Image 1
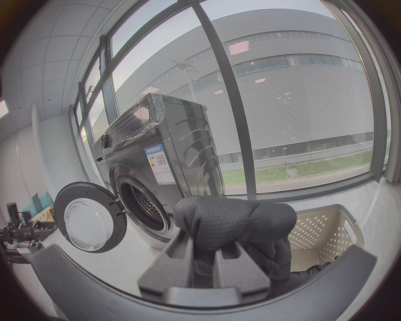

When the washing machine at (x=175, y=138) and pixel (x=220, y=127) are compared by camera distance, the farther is pixel (x=220, y=127).
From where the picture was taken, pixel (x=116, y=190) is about 19.6 inches away.
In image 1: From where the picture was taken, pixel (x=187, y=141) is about 13.4 inches away.
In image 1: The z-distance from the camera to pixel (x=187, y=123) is 14.0 inches.
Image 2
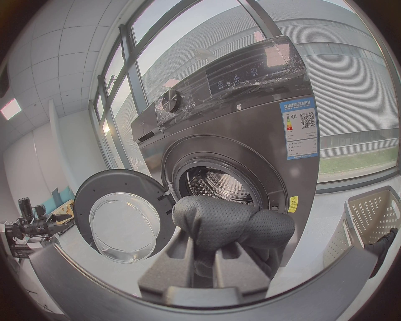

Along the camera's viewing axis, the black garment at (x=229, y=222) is 2.7 inches out.
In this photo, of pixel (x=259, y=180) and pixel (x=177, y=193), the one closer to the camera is pixel (x=259, y=180).
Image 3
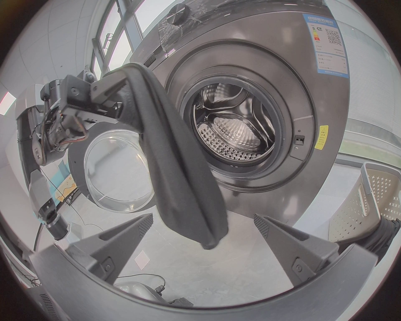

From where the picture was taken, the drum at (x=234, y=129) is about 22.6 inches away.
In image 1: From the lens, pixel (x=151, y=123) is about 8.8 inches away.
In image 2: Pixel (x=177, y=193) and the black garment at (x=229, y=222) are 15.4 inches apart.
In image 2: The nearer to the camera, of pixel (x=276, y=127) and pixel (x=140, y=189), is pixel (x=276, y=127).
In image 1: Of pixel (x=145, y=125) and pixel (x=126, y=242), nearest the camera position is pixel (x=145, y=125).
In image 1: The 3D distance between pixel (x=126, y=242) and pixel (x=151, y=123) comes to 44.6 inches.
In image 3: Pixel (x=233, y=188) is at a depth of 16.2 inches.
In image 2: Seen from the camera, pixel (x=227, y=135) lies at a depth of 8.9 inches.
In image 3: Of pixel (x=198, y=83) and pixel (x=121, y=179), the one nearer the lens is pixel (x=198, y=83).
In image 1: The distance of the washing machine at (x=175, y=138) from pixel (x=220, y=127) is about 23.2 inches.
